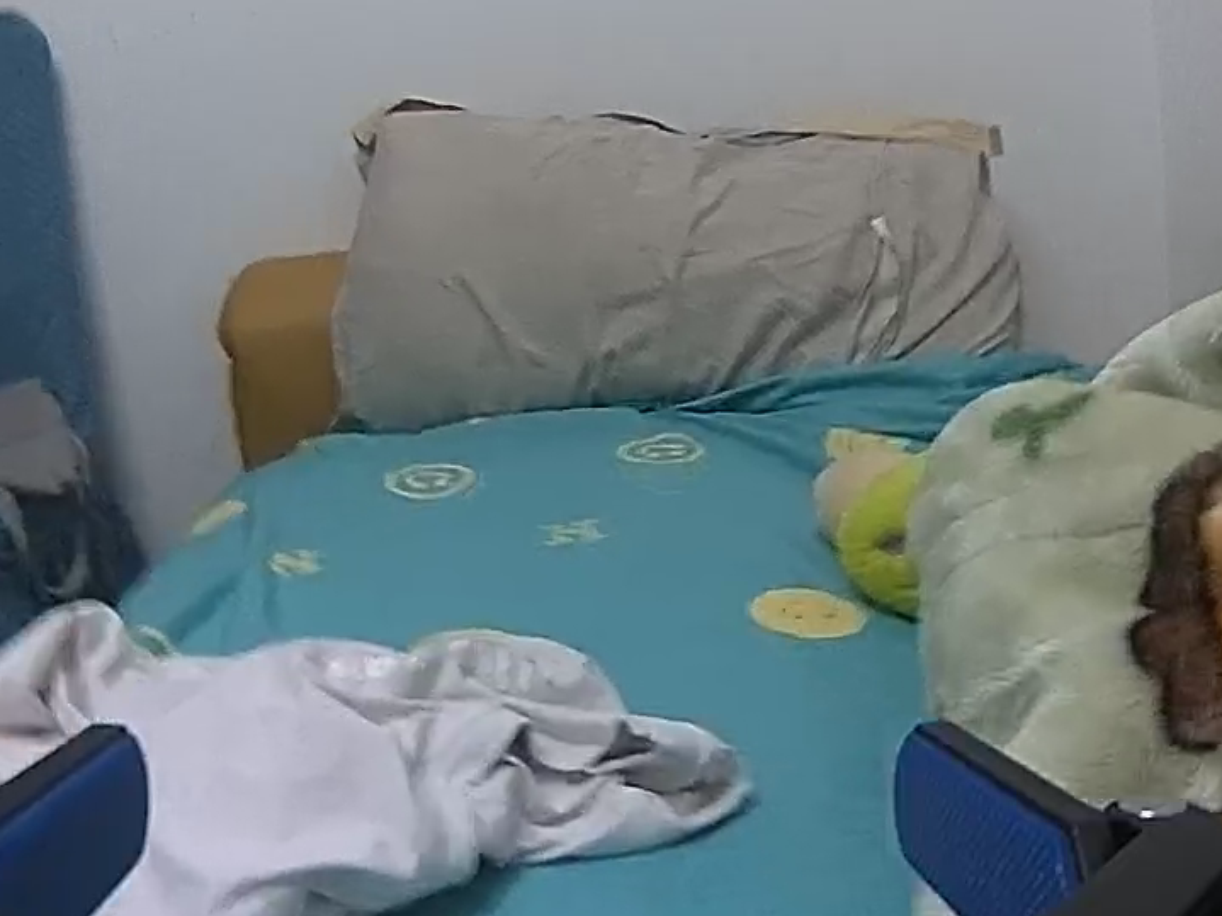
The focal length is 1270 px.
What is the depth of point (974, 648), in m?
0.42
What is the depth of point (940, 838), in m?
0.12
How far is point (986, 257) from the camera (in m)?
1.18
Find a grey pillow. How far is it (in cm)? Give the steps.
Location: (611, 255)
Edge pixels: (347, 266), (1015, 266)
Size in the image = 1015 - 347 = 668 px
Actual size ≈ 66.8 cm
Depth = focal length · actual size / size in the image = 1270 · 66.8 / 668 = 127.0 cm
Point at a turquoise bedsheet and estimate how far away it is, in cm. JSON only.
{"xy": [621, 531], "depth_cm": 88.7}
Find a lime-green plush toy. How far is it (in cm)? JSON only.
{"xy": [865, 485], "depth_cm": 80.3}
